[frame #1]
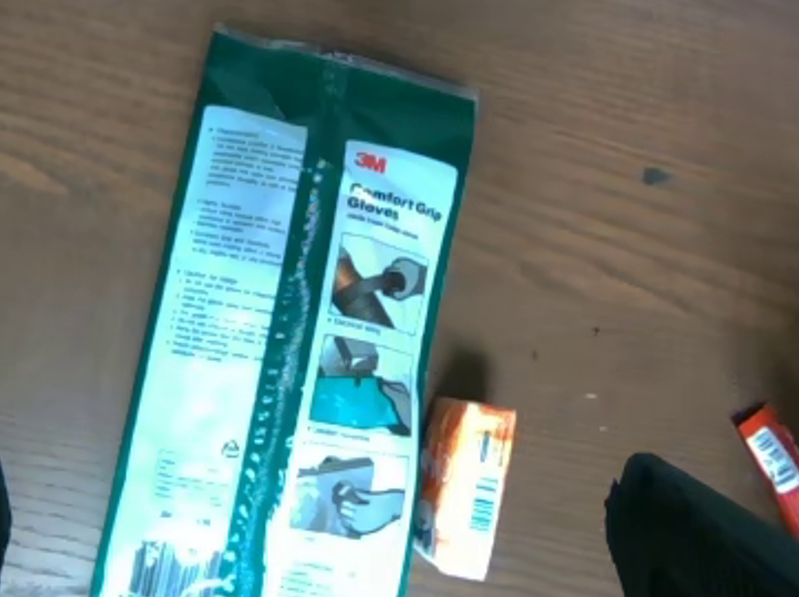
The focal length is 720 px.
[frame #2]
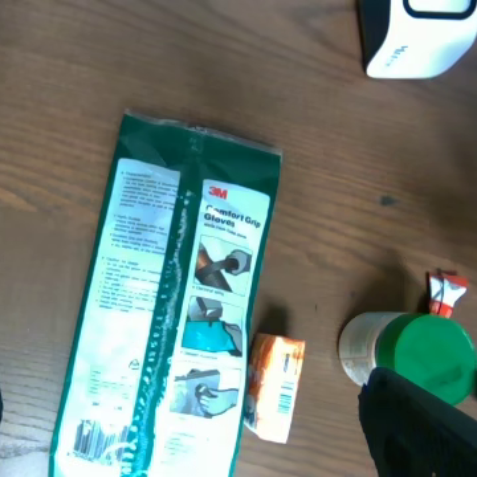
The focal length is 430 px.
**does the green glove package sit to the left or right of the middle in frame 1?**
left

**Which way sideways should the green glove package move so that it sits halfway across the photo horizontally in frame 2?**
right

